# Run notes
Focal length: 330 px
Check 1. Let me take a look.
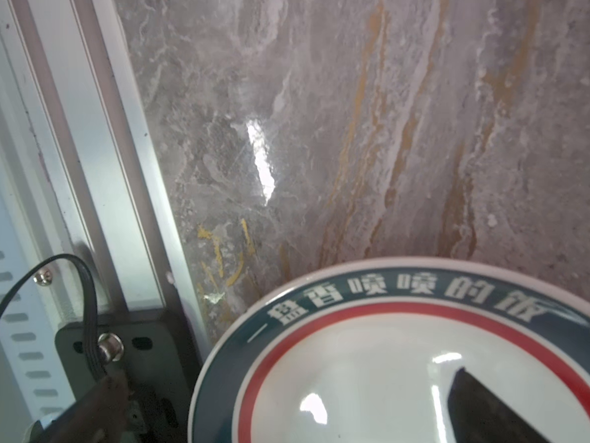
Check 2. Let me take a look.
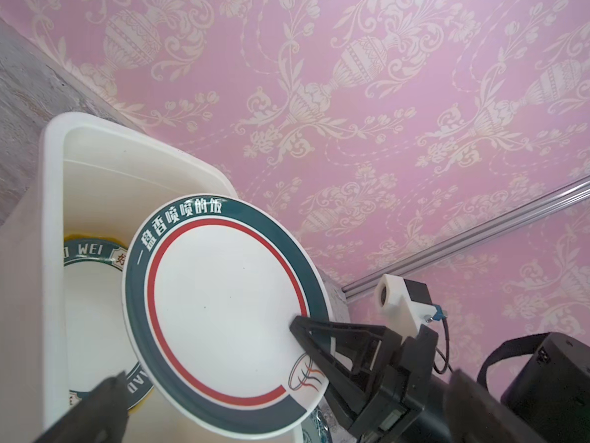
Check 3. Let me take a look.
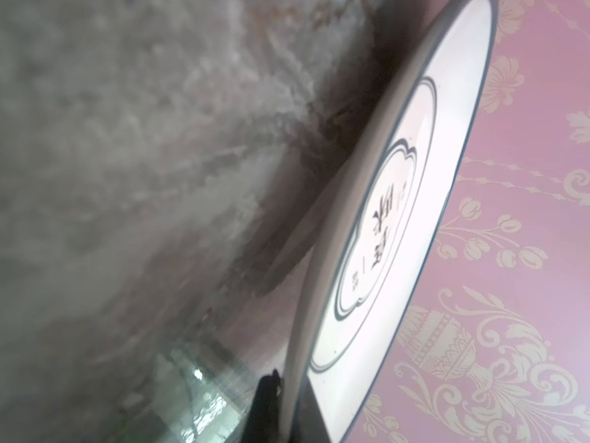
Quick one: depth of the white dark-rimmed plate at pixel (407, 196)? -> In this image, the depth of the white dark-rimmed plate at pixel (407, 196) is roughly 15.9 cm.
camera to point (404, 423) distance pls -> Point (404, 423) lies at roughly 47.2 cm from the camera.
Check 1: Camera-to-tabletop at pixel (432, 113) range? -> The range from the camera to the tabletop at pixel (432, 113) is 10.7 cm.
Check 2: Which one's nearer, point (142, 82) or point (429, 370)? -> Measured from the camera, the closer of point (142, 82) and point (429, 370) is point (429, 370).
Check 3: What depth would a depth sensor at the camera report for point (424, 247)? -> Point (424, 247) has a depth from the camera of 20.9 cm.
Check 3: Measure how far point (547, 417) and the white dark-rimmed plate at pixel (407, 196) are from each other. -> The straight-line distance between point (547, 417) and the white dark-rimmed plate at pixel (407, 196) is 38.7 cm.
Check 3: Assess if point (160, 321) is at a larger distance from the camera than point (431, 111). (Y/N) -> N
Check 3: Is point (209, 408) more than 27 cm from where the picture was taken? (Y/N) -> N
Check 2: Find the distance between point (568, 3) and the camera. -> The distance from the camera to point (568, 3) is 55.3 cm.
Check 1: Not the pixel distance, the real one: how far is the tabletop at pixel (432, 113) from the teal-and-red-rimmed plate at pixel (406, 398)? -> A string stretched from the tabletop at pixel (432, 113) to the teal-and-red-rimmed plate at pixel (406, 398) would measure 9.6 cm.
